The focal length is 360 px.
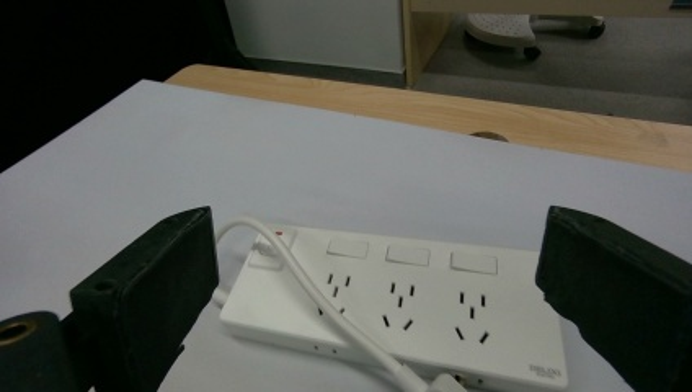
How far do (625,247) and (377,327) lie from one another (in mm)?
167

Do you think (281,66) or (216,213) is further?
(281,66)

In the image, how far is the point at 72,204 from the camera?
1.281 feet

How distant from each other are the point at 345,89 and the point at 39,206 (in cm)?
39.6

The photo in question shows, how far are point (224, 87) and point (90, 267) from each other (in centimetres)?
34.2

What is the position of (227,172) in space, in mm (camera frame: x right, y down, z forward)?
(-128, -25, 385)

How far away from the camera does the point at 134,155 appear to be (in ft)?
1.44

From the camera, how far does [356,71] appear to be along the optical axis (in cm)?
163.4

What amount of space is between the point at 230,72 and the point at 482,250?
0.52m

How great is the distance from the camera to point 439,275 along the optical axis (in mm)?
234

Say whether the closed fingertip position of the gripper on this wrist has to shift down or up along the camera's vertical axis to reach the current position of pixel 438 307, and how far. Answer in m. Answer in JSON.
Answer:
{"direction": "down", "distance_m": 0.063}

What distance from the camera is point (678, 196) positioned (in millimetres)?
275

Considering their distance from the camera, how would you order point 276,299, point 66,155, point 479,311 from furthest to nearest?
point 66,155
point 276,299
point 479,311

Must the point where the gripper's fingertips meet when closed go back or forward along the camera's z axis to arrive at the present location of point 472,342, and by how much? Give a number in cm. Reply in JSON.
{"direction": "forward", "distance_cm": 9.1}

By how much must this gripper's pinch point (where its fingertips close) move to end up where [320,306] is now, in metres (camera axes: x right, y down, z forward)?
(-0.024, 0.060, 0.101)

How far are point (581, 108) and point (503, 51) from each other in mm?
534

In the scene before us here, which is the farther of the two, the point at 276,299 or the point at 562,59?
the point at 562,59

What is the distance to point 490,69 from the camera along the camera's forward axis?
1609 millimetres

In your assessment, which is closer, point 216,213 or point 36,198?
point 216,213

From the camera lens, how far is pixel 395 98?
0.47 m

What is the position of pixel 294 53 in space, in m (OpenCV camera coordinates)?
(-0.242, -0.681, 1.693)

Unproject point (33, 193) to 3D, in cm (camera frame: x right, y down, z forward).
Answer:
(-37.0, -0.2, 41.7)

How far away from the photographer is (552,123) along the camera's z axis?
15.23 inches

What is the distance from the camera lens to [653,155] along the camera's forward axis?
0.33 metres

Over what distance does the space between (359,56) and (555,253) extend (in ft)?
5.29

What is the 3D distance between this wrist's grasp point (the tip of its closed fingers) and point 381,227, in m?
0.19

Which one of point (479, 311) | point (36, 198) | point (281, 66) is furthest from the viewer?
point (281, 66)
